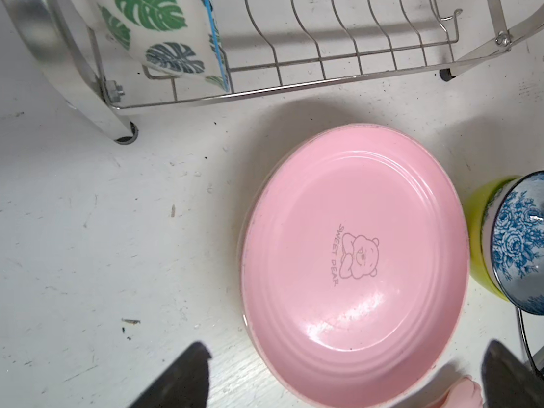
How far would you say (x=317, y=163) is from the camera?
0.249 m

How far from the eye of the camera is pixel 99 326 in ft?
0.832

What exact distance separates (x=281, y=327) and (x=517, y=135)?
348 millimetres

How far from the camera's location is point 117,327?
10.07 inches

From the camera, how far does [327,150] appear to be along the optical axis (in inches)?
9.72

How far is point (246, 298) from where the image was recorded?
0.222 meters

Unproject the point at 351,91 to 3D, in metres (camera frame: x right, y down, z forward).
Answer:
(0.075, -0.098, 0.294)

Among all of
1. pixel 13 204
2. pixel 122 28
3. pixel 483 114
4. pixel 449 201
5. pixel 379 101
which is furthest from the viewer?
pixel 483 114

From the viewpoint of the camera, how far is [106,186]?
0.828 feet

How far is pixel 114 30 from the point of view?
0.152 m

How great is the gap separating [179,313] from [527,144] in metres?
0.415

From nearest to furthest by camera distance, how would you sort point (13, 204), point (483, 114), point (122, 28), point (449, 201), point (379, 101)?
point (122, 28), point (13, 204), point (449, 201), point (379, 101), point (483, 114)

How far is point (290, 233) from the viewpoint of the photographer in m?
0.252

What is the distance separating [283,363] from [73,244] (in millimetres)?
155

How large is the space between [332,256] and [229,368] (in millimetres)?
107

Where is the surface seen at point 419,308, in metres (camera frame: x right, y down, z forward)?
(0.133, 0.087, 0.285)

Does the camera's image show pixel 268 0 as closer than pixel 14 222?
No

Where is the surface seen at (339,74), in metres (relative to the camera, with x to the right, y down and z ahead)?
(0.062, -0.111, 0.290)

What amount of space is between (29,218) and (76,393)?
0.348ft

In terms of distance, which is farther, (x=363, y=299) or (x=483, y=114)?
(x=483, y=114)

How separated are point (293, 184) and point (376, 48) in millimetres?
164

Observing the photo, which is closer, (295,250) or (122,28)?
(122,28)

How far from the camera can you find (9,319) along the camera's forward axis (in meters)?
0.243
